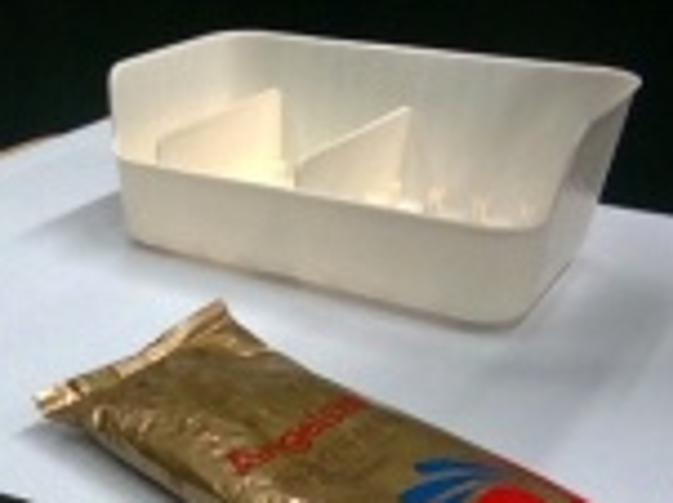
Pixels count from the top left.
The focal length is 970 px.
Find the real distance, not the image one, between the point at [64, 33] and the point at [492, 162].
Roughly 114.6 centimeters.
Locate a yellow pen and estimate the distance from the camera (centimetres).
This photo doesn't show any yellow pen.
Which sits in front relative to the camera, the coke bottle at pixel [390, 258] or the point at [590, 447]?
I can't find the coke bottle in this picture.
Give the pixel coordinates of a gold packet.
[349, 487]
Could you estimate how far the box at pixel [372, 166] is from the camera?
54.3 centimeters or so.
